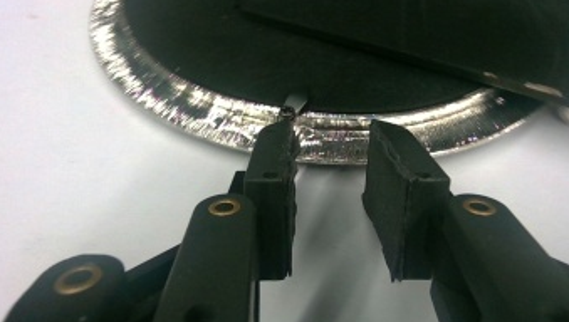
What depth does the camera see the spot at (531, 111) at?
Around 102 millimetres

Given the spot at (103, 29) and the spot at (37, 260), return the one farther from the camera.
The spot at (103, 29)

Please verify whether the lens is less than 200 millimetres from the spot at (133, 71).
Yes

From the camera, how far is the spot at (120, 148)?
Around 125 millimetres

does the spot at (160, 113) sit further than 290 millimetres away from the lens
No

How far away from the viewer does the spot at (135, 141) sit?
Around 125 millimetres

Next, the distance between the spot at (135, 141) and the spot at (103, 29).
Around 46 millimetres

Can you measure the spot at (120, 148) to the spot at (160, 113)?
Around 19 millimetres

